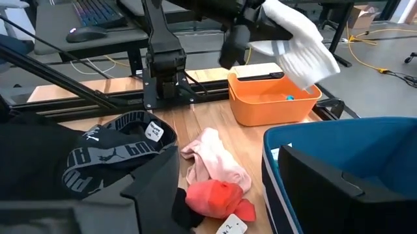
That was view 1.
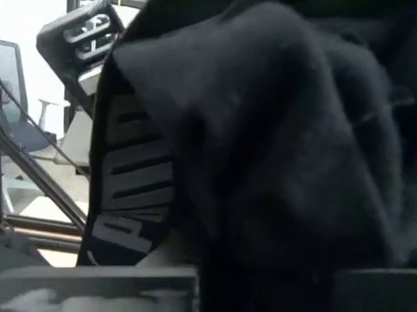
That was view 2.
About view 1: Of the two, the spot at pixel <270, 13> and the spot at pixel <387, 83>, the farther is the spot at pixel <387, 83>.
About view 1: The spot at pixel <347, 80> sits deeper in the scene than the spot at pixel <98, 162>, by 234.0 centimeters.
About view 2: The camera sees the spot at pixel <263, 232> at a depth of 6.6 centimeters.
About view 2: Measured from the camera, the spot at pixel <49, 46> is 12.8 centimeters away.
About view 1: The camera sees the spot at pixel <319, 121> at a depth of 32.4 centimeters.
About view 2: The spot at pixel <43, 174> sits 49.1 centimeters from the camera.
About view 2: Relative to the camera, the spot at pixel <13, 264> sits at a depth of 40.0 centimeters.
